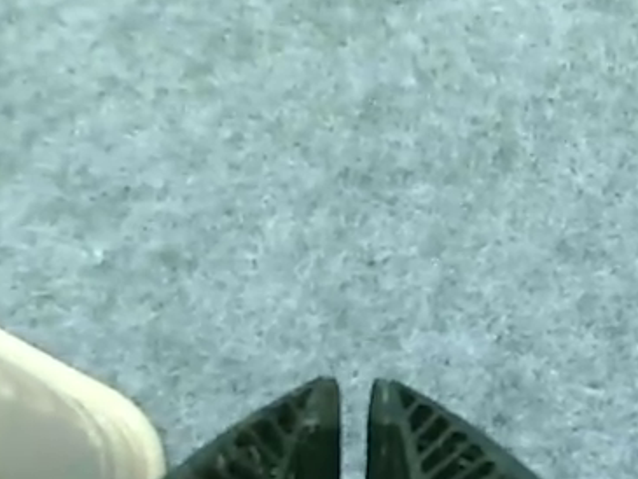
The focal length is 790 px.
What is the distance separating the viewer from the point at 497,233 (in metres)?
0.15

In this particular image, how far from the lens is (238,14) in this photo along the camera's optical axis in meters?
0.16

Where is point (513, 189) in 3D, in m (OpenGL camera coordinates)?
(0.039, 0.010, -0.154)

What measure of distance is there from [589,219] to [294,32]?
0.07 m

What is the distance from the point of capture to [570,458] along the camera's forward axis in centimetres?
14.5

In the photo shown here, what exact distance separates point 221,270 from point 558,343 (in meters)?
0.07

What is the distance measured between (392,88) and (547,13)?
3.8cm

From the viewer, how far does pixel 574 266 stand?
0.15 metres

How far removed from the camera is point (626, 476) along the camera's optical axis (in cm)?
14.5

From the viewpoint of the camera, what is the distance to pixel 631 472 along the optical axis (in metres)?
0.14

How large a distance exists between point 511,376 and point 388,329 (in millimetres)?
25

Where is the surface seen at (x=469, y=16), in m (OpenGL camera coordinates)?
(0.031, 0.046, -0.161)

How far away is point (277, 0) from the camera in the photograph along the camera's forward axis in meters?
0.16

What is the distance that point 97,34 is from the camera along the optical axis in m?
0.15

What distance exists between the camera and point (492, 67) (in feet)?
0.52

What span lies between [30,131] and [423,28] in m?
0.08

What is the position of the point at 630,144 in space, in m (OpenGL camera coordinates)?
(0.064, 0.020, -0.158)

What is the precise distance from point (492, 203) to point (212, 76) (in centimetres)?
6.0
